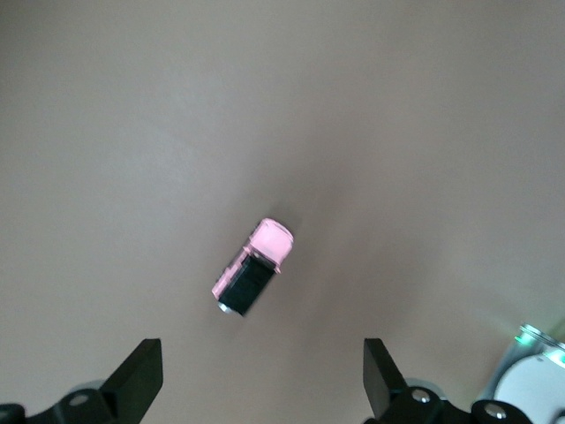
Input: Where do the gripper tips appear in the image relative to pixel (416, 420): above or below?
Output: above
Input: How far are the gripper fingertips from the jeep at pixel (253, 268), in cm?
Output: 26
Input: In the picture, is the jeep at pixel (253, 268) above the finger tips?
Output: yes
